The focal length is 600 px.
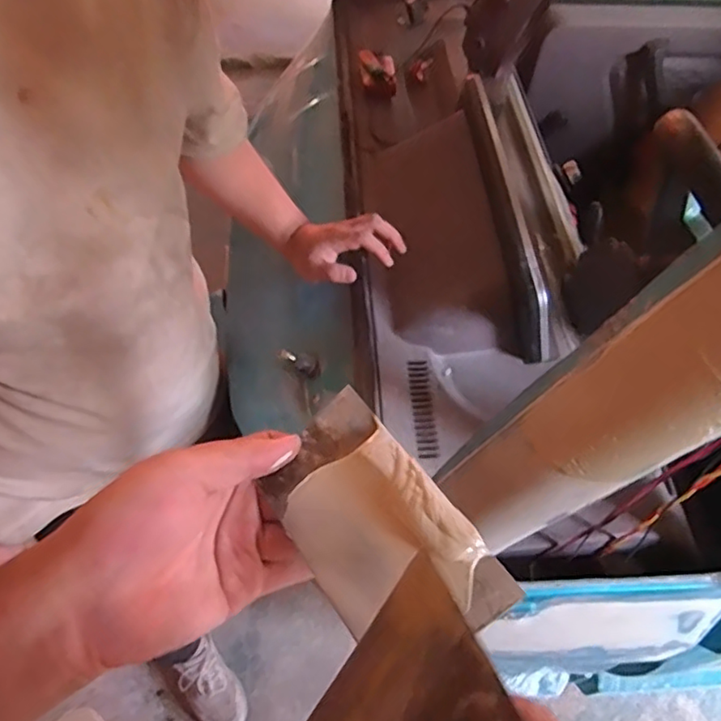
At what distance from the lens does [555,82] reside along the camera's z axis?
1.390 meters

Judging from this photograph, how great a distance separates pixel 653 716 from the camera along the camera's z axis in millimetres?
1410

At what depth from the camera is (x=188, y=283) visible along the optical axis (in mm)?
656

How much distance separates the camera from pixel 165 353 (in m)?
0.646

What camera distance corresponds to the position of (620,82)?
138.3cm

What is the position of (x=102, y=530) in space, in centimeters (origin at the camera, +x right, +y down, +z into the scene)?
(-11.0, 7.2, 25.4)

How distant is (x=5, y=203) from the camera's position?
1.490 feet

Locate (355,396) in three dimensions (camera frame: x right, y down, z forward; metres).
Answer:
(-0.003, 0.021, 0.347)

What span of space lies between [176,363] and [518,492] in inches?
17.65

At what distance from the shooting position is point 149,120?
543 millimetres

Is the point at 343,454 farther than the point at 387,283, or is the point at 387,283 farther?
the point at 387,283

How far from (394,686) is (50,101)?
471mm

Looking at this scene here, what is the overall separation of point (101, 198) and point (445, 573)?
43.4cm

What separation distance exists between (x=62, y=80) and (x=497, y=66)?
68.7 centimetres

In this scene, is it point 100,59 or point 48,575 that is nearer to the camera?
point 48,575

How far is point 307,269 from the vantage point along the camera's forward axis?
76.1 cm

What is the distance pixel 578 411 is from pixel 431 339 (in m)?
0.418

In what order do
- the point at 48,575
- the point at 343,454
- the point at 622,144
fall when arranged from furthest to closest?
the point at 622,144, the point at 343,454, the point at 48,575

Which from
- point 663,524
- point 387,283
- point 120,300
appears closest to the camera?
point 120,300

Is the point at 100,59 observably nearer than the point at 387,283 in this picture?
Yes

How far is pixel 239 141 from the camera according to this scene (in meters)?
0.770

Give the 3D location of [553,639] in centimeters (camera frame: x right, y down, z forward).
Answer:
(20.7, 29.9, 64.0)

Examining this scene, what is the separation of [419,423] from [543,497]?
31.0cm
